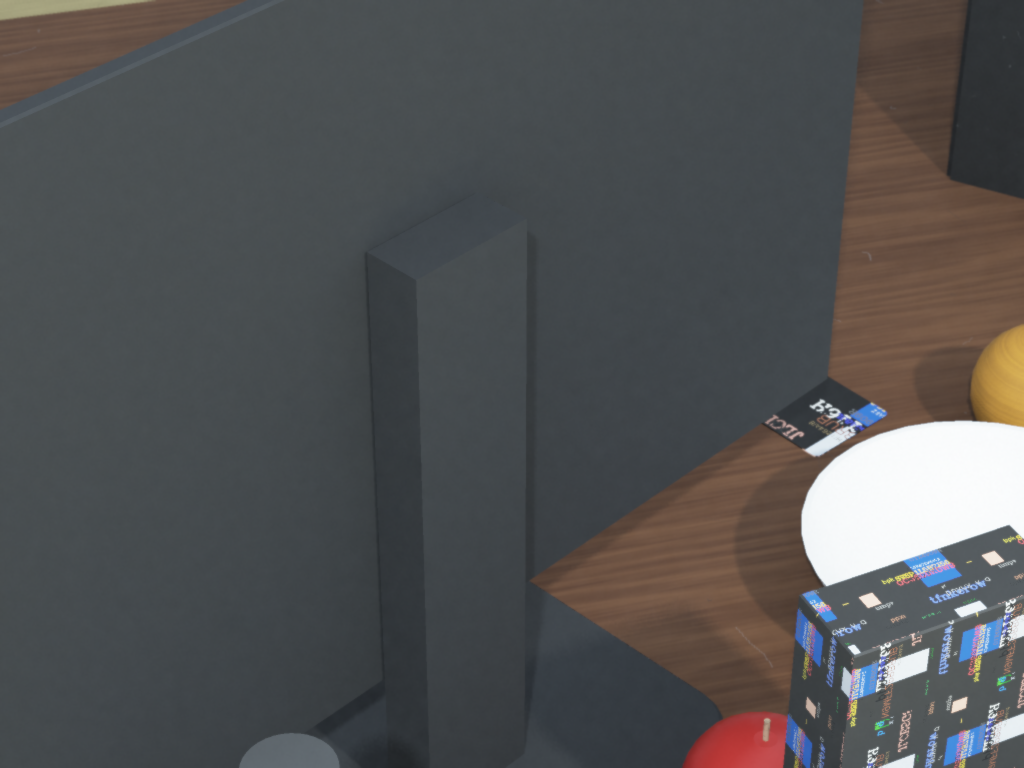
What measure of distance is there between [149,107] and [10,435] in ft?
0.372

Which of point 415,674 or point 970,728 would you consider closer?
point 970,728

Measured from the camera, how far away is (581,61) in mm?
918

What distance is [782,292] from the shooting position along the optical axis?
1.097 meters

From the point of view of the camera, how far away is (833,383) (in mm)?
1277

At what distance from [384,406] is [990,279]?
0.546m

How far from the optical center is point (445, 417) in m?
0.906

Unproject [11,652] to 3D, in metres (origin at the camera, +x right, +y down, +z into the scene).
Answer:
(-0.167, 0.090, 0.829)

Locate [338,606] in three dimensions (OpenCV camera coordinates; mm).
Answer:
(-67, 86, 954)

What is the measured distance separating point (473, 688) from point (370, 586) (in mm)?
69

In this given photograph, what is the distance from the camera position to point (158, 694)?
897mm

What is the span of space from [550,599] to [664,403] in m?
0.121

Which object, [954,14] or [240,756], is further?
[954,14]

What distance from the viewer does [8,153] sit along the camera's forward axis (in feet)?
2.409

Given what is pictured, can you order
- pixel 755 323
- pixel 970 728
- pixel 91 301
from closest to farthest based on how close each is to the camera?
pixel 91 301 < pixel 970 728 < pixel 755 323

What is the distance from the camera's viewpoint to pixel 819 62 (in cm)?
103.8

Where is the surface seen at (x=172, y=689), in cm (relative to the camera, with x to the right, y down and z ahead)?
(-12.3, 11.1, 90.1)

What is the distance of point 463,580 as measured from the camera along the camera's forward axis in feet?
3.152

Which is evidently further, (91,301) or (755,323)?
(755,323)

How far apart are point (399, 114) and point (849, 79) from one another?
0.910 ft

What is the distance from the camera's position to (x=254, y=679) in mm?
935

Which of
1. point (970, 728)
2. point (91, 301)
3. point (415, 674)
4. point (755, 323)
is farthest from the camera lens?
point (755, 323)

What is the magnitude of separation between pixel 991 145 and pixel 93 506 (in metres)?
0.735
